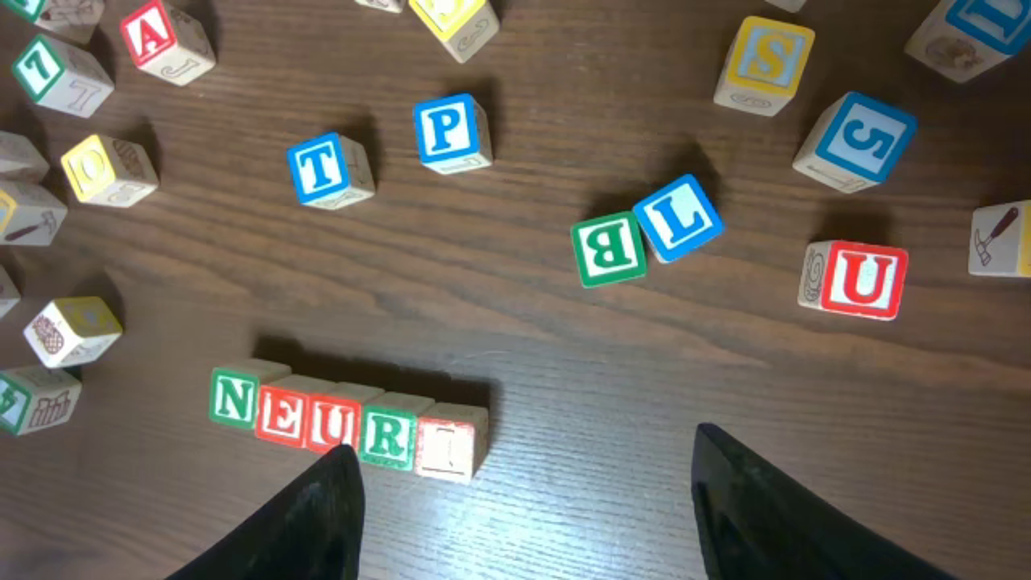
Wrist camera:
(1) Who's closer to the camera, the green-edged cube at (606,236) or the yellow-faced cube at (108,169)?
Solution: the green-edged cube
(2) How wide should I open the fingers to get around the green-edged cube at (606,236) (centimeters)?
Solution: 3.0 centimeters
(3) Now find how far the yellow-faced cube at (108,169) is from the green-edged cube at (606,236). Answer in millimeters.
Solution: 280 millimeters
